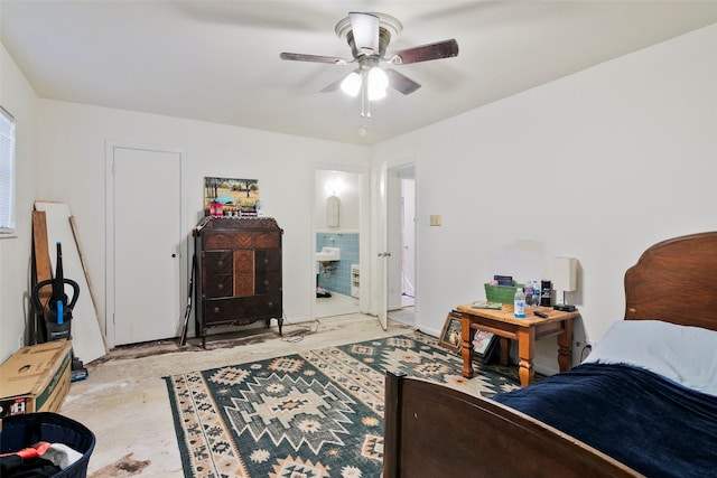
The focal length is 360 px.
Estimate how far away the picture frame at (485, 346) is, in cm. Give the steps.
Edge pixels: (483, 330), (483, 363)
Physical size ≈ 30.5 cm
Size in pixels = 363 − 330 = 33 px
Depth = focal length × physical size ÷ size in pixels = 360 × 30.5 ÷ 33 = 332.7 cm
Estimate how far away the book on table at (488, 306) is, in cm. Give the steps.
Edge pixels: (471, 304), (502, 306)
Physical size ≈ 26.7 cm
Size in pixels = √((502 − 471)² + (306 − 304)²) = 31 px
Depth = focal length × physical size ÷ size in pixels = 360 × 26.7 ÷ 31 = 310.1 cm
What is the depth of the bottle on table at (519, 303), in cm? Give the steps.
Edge pixels: (519, 287), (519, 318)
Physical size ≈ 23.4 cm
Size in pixels = 318 − 287 = 31 px
Depth = focal length × physical size ÷ size in pixels = 360 × 23.4 ÷ 31 = 271.7 cm
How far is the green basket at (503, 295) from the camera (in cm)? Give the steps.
Edge pixels: (484, 286), (522, 287)
Physical size ≈ 34.3 cm
Size in pixels = √((522 − 484)² + (287 − 286)²) = 38 px
Depth = focal length × physical size ÷ size in pixels = 360 × 34.3 ÷ 38 = 324.9 cm
